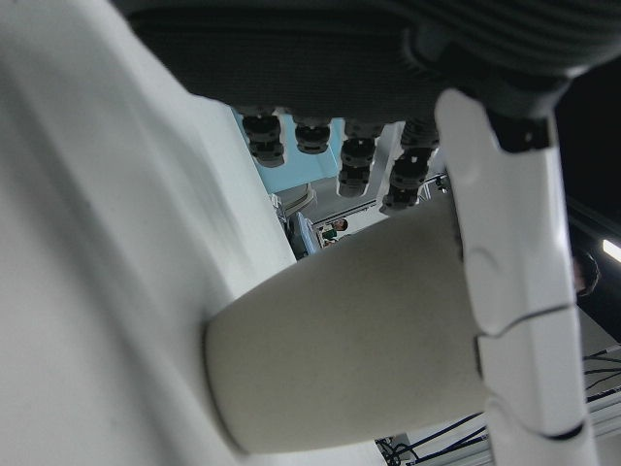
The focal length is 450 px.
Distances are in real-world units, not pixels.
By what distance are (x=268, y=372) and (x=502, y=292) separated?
0.292ft

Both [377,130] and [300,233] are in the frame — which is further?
[300,233]

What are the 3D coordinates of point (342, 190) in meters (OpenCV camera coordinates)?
(0.014, -0.018, 0.204)

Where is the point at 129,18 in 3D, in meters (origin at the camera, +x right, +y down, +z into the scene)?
(-0.031, -0.036, 0.076)

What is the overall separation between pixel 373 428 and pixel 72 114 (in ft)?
0.431

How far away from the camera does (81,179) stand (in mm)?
120

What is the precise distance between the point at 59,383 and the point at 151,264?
0.062 meters

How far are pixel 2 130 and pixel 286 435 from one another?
0.118 meters

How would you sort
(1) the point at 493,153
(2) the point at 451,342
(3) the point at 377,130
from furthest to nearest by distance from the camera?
(3) the point at 377,130, (2) the point at 451,342, (1) the point at 493,153

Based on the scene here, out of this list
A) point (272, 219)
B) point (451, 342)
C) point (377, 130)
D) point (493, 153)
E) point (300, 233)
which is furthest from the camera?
point (300, 233)

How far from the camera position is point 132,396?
107mm

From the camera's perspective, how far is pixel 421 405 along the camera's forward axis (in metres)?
0.137

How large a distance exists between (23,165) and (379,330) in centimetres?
10.2

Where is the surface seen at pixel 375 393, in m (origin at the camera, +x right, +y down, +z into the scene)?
(0.019, 0.050, 0.137)

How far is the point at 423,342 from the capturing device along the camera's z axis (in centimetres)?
13.2

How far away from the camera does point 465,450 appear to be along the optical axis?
2.458 ft

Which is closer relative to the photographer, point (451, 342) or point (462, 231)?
point (462, 231)

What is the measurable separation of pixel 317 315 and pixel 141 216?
0.067 m

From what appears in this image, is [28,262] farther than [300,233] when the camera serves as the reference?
No

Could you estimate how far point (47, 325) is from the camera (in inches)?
3.43

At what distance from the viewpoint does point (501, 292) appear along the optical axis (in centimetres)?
7.9

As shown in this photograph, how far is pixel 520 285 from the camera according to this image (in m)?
0.076

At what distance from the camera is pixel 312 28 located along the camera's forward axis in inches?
2.92
